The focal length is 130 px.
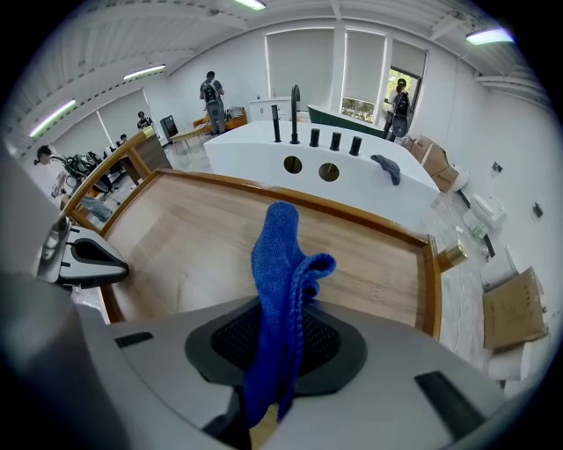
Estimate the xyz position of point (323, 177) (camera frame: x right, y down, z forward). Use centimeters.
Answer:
(24.9, -30.3, 68.6)

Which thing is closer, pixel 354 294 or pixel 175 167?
pixel 354 294

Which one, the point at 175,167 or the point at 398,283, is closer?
the point at 398,283

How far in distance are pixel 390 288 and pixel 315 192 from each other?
74.1 cm

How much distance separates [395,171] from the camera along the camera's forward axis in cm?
45.8

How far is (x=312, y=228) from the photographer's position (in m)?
0.155

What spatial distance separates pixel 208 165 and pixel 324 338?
2443mm

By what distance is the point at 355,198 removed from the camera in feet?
2.220

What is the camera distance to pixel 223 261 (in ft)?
0.465

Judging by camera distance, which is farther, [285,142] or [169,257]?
[285,142]

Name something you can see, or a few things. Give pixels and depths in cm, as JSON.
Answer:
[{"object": "blue microfibre cloth", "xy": [280, 281], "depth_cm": 9.1}]

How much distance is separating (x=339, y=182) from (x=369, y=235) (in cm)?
62.5

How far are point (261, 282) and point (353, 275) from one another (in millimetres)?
91

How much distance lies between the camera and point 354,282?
0.116 meters

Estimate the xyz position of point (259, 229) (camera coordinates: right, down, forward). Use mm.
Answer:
(-22, -4, 161)

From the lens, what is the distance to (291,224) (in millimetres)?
109

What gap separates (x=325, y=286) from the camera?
118 mm

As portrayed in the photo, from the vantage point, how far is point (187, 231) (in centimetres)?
17.2
